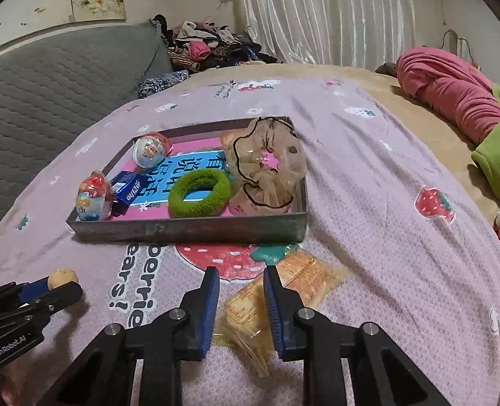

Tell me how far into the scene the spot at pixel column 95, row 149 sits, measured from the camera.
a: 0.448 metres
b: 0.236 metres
a
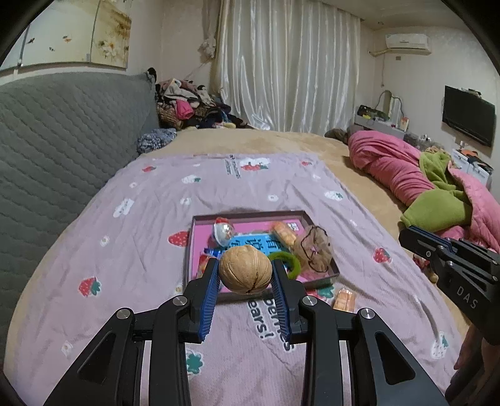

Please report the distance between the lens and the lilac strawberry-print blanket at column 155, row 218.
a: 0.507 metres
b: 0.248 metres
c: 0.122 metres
a
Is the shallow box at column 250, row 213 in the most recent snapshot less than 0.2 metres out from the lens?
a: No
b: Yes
a
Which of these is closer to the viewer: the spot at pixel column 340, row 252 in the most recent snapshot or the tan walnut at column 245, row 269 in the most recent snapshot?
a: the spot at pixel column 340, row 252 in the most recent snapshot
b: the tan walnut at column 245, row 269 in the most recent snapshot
b
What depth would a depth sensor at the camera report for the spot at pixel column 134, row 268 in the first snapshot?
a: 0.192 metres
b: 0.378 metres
a
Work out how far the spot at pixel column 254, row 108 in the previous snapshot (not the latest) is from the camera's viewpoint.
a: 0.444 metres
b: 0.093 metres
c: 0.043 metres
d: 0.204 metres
a
